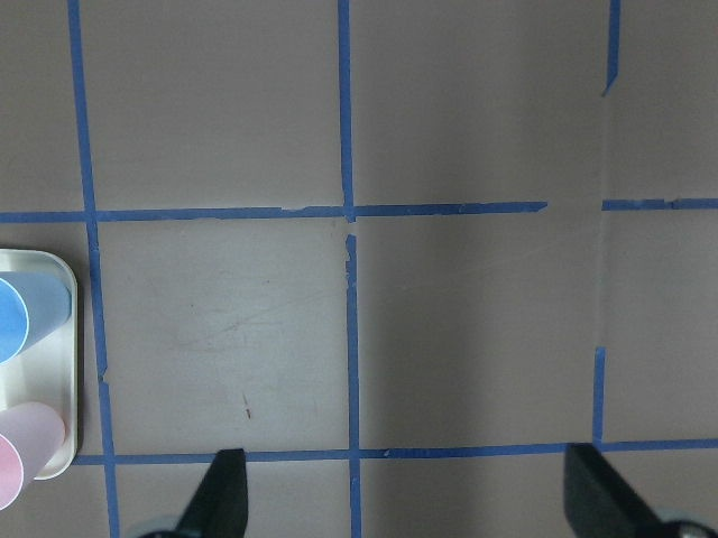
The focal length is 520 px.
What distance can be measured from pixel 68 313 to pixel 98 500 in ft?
0.63

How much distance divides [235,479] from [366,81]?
1.345 ft

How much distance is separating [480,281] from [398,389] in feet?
0.43

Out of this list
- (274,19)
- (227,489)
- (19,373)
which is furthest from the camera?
(19,373)

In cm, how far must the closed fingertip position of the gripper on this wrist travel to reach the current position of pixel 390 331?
34.2

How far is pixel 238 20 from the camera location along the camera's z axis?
0.47 m

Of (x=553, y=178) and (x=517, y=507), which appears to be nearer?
(x=553, y=178)

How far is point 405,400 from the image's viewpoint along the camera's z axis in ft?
1.68

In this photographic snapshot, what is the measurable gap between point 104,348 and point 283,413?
7.19 inches

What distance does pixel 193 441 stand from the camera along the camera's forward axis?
0.51 metres

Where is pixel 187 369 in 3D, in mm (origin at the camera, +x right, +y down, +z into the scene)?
(-169, 95, 504)

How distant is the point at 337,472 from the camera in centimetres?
51.9

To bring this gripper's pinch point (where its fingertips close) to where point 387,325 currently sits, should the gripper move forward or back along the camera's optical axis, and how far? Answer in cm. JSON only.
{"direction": "forward", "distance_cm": 34.1}

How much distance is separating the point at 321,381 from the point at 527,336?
20.5cm

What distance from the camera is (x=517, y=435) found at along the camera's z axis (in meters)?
0.52

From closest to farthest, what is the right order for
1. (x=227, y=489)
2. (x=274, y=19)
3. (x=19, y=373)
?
(x=227, y=489) < (x=274, y=19) < (x=19, y=373)

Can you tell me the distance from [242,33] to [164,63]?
7.6 cm

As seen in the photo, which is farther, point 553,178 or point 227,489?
point 553,178

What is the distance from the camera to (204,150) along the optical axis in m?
0.48

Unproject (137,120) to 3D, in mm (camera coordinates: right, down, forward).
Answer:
(-205, -138, 475)

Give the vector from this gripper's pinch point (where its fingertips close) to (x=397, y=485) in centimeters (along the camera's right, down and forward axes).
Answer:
(2.3, 15.8, 36.1)

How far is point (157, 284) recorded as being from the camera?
493mm

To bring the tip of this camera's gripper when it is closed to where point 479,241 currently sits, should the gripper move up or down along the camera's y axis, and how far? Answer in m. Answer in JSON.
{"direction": "up", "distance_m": 0.086}

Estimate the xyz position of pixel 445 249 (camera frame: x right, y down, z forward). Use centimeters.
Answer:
(7.9, -2.1, 49.3)

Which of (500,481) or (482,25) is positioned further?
(500,481)

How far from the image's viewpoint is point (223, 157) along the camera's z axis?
1.574 ft

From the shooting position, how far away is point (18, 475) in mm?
459
